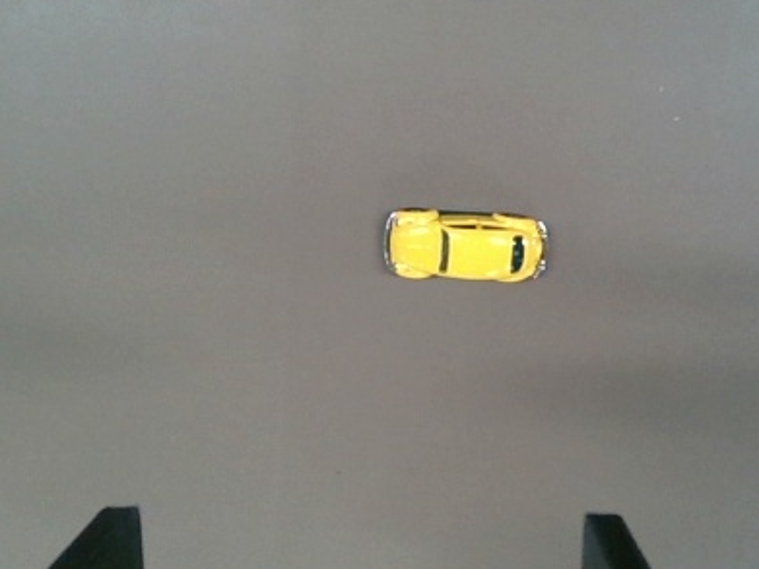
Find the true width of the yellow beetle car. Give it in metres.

Roughly 0.046 m.

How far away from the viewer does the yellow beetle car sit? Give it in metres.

Close to 0.509 m.

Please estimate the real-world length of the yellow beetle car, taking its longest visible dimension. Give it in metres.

It's about 0.110 m long.

